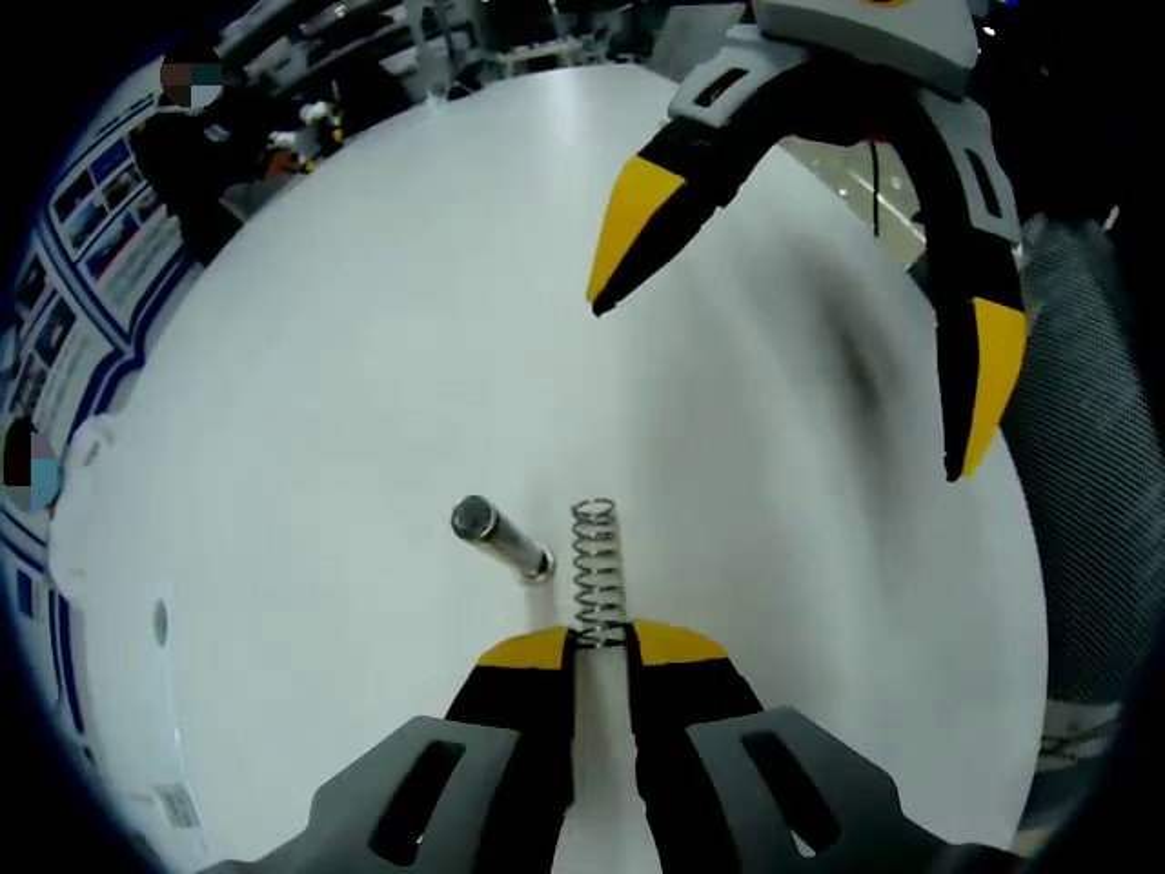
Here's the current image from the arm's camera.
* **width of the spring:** 16 millimeters.
